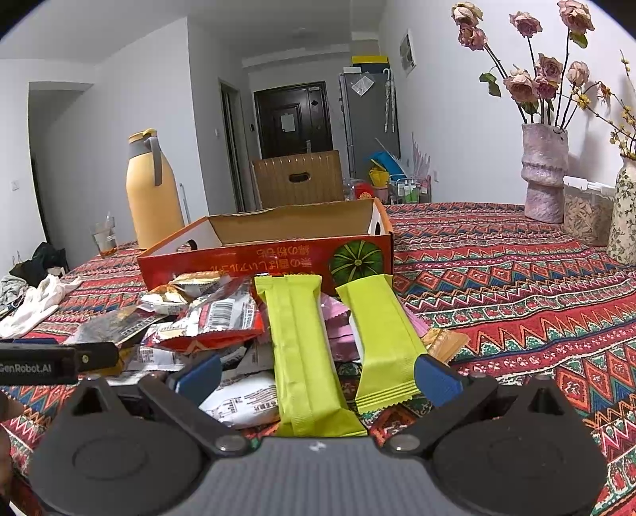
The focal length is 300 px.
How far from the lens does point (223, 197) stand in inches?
124.66

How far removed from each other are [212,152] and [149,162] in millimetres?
2627

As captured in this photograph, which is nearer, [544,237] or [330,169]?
[544,237]

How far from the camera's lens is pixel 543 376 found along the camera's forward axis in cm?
17.3

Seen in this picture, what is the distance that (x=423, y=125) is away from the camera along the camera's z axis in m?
1.854

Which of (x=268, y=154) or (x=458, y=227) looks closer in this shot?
(x=458, y=227)

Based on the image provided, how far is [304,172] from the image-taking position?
124.6cm

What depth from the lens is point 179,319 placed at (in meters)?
0.214

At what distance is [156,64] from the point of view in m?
2.045

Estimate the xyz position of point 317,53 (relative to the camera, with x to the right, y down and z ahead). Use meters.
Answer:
(-0.024, -3.606, 3.520)

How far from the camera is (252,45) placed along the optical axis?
10.448ft

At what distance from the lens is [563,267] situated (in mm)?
327

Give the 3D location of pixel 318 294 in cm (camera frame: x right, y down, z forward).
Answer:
(-0.1, 0.6, 23.3)

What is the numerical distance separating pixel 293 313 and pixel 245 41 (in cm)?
458.7

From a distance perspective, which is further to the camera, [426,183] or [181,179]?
[181,179]

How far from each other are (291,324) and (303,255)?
0.124 metres

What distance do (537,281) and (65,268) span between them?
2.849 meters

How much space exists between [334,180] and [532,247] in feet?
3.242

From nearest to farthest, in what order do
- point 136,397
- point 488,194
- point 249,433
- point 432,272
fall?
1. point 136,397
2. point 249,433
3. point 432,272
4. point 488,194

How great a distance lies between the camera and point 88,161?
2.476 m

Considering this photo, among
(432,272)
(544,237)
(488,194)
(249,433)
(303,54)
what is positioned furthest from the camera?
(303,54)

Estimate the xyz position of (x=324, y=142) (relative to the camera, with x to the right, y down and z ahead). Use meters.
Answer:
(0.092, -2.349, 4.428)

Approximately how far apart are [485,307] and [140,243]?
770 millimetres
